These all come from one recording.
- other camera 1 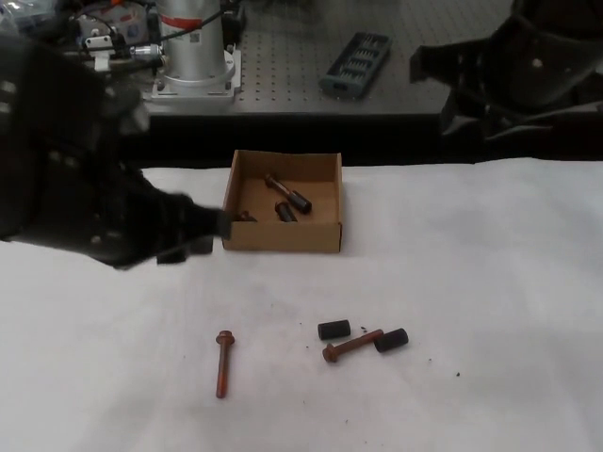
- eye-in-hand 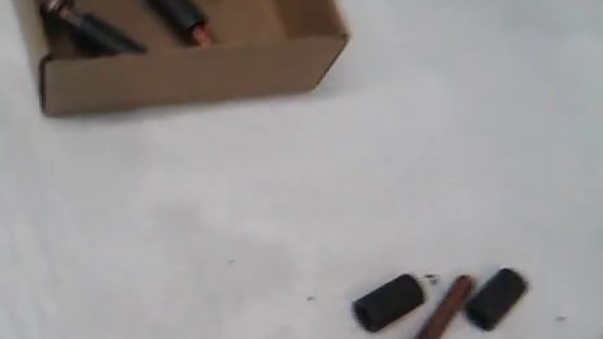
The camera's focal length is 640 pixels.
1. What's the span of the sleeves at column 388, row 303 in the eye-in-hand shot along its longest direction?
About 1.5 in.
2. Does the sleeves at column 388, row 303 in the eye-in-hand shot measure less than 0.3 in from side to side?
Nope
